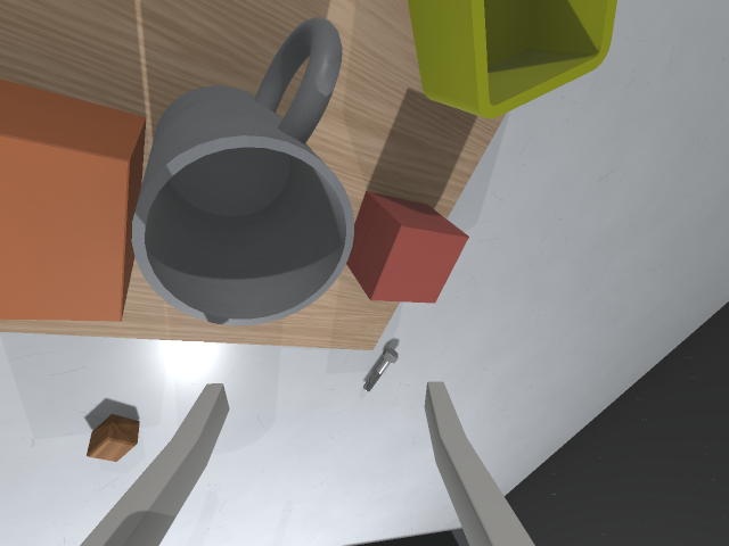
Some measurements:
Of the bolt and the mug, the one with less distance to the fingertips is the mug.
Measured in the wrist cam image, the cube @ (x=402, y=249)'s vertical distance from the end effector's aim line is 1.3cm up.
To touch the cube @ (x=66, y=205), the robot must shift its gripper 7.9cm left, 6.0cm up and 2.2cm forward.
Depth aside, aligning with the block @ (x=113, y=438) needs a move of 14.9cm left and 11.0cm down.
